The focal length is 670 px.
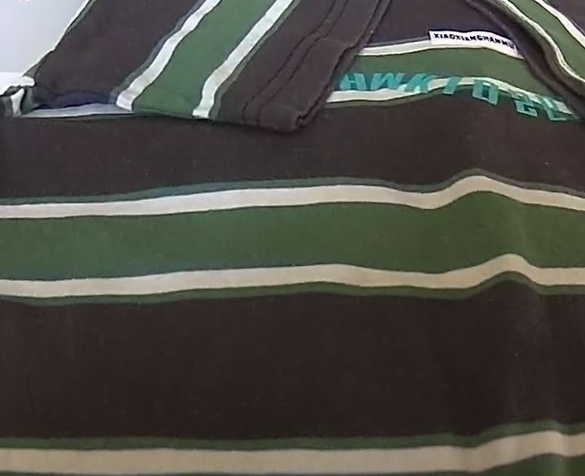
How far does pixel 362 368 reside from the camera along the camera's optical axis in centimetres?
17.1

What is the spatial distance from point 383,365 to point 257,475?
0.044 metres

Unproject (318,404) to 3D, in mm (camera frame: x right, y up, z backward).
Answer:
(7, -41, -164)

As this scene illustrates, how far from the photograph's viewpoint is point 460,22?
0.284 meters

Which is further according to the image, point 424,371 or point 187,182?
point 187,182

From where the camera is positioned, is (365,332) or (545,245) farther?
(545,245)

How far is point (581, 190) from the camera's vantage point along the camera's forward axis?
219 mm

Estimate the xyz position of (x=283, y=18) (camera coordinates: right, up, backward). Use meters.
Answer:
(-0.003, 0.095, -0.277)

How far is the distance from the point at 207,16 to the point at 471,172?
0.438 feet

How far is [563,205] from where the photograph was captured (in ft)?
0.697

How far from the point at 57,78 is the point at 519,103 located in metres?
0.173

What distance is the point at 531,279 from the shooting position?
191 millimetres

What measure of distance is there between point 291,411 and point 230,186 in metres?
0.080

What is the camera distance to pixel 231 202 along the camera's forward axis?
207mm

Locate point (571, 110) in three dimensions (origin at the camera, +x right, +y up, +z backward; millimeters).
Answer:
(110, 55, -250)

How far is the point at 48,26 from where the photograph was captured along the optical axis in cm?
29.0

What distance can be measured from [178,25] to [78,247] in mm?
120

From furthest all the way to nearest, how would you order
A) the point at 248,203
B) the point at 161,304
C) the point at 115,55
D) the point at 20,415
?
the point at 115,55 → the point at 248,203 → the point at 161,304 → the point at 20,415

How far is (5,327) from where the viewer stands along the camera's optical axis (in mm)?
175

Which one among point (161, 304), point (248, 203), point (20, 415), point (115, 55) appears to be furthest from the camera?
point (115, 55)

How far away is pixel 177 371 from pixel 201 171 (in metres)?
0.073

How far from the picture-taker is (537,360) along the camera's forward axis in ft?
0.569

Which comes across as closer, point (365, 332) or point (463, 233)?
point (365, 332)
